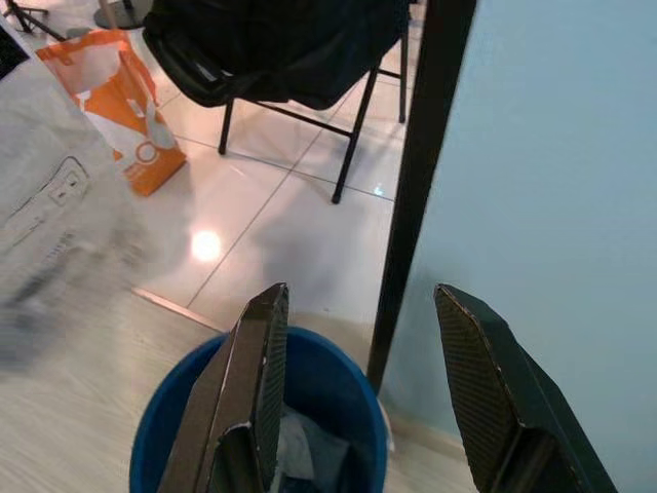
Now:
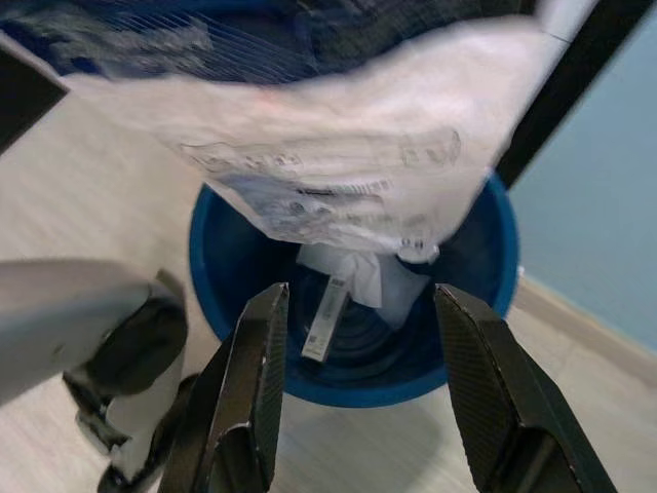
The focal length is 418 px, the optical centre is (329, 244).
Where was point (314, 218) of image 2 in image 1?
hidden
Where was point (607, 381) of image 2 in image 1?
out of view
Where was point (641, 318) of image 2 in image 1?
hidden
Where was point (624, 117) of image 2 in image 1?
[417, 328]
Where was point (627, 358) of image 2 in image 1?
hidden
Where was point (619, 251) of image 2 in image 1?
hidden
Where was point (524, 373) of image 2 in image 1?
on the gripper
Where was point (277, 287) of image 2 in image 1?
on the gripper
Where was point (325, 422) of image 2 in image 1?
out of view
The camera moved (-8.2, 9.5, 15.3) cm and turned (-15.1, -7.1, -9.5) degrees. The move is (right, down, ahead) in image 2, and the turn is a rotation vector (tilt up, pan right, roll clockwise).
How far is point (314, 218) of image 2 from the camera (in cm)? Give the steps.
In image 1: hidden, so can't triangulate
Estimated depth: about 33.9 cm
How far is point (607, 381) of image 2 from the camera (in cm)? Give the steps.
In image 1: out of view, so can't triangulate
Estimated depth: about 60.5 cm
